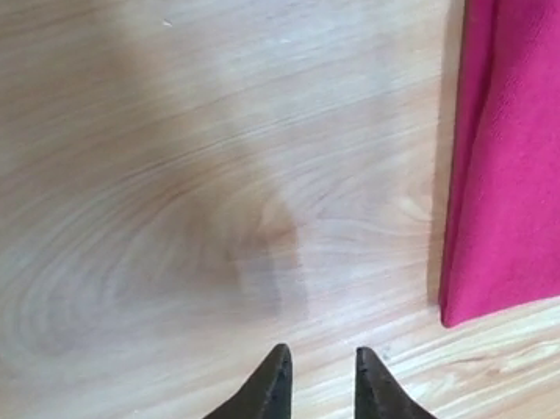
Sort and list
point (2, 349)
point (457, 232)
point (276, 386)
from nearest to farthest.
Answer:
point (276, 386)
point (2, 349)
point (457, 232)

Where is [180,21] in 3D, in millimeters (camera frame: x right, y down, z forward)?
(-17, -32, 109)

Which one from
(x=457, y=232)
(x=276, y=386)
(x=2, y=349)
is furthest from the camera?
(x=457, y=232)

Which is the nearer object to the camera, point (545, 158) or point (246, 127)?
point (246, 127)

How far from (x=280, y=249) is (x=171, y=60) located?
0.171 ft

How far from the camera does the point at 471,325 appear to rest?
190 mm

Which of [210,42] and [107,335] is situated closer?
[210,42]

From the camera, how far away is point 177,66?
4.46 inches

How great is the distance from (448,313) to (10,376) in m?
0.116

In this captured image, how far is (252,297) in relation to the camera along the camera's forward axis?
5.96 inches

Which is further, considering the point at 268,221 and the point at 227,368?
the point at 227,368

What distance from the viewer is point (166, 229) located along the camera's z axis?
13.2 centimetres

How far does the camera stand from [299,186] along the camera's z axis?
0.137 m

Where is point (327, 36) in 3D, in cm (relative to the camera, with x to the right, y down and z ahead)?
(0.9, -3.2, 11.9)

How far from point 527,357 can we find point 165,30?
174 millimetres

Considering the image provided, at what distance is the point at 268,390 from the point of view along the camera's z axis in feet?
0.355

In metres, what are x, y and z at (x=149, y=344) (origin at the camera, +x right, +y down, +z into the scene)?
(-0.032, 0.033, 0.149)

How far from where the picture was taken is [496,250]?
0.530 feet

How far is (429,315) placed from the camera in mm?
180

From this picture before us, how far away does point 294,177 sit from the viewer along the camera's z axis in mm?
135

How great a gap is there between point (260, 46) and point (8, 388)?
0.097 m
